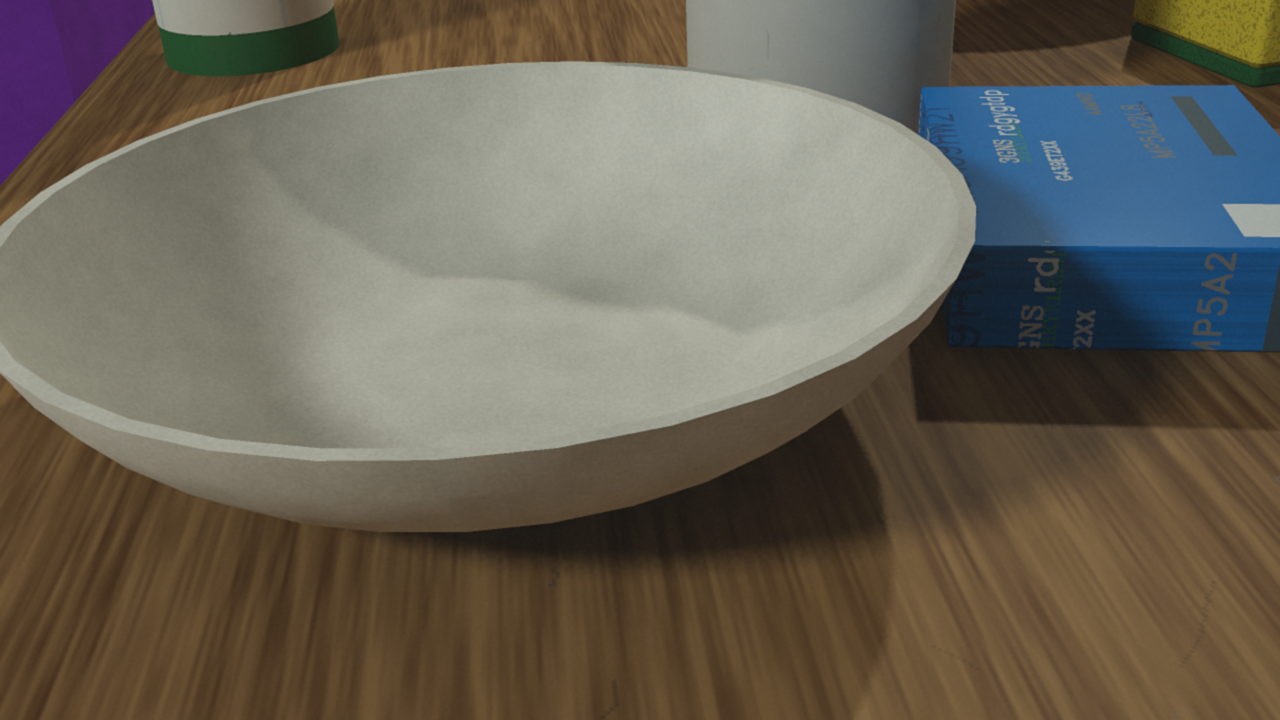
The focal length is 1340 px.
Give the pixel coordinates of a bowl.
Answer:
[478,289]

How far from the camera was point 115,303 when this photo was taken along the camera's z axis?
10.60 inches

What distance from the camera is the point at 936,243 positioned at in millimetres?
250

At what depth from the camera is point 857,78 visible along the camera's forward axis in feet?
1.24

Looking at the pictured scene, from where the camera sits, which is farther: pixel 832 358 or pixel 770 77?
pixel 770 77

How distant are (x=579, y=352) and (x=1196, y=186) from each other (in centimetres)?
14.0

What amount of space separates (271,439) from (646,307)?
87mm

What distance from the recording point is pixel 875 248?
0.897 feet

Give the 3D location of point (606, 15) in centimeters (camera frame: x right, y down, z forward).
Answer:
(-1.3, -13.8, 53.9)

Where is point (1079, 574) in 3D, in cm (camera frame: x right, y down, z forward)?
(7.0, 3.4, 21.5)

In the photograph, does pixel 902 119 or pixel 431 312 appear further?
pixel 902 119

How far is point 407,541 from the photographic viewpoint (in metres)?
0.23

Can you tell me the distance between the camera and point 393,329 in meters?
0.29

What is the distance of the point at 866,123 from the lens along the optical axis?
0.29 meters

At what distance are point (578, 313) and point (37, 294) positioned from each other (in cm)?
10.9

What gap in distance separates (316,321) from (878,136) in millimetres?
129

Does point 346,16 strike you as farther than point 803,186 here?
Yes

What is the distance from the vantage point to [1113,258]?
269 millimetres
